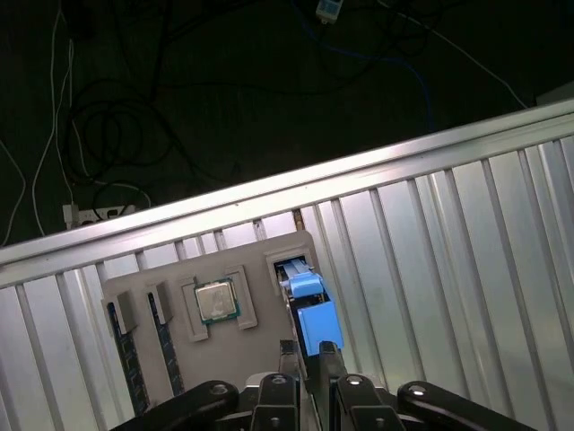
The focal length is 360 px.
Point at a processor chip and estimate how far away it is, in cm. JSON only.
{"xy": [216, 296], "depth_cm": 32.9}
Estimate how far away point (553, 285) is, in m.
0.364
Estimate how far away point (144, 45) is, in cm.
116.2
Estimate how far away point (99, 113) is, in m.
1.166
